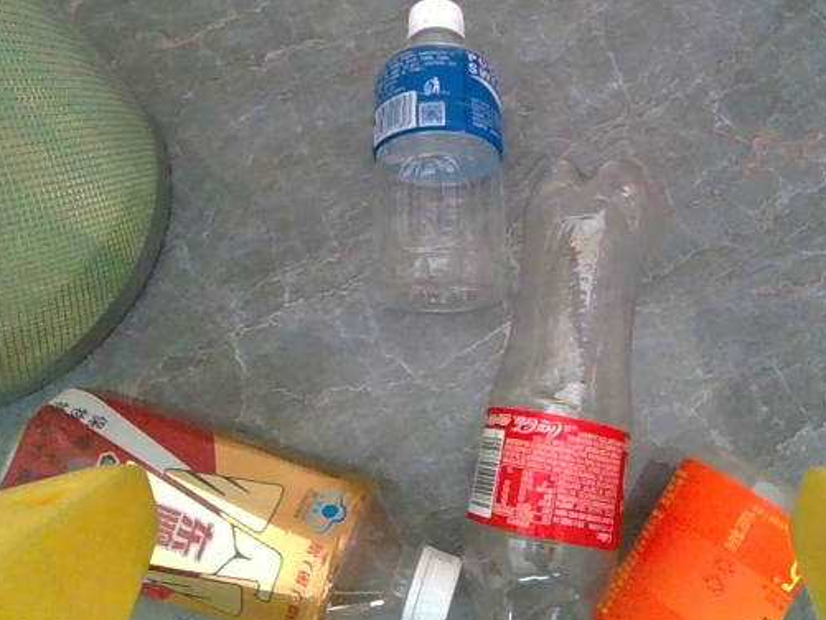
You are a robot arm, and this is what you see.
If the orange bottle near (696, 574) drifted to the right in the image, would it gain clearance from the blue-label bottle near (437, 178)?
yes
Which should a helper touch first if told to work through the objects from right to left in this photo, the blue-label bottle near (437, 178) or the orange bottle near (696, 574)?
the orange bottle
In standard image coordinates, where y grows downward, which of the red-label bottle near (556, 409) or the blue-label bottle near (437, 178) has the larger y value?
the red-label bottle
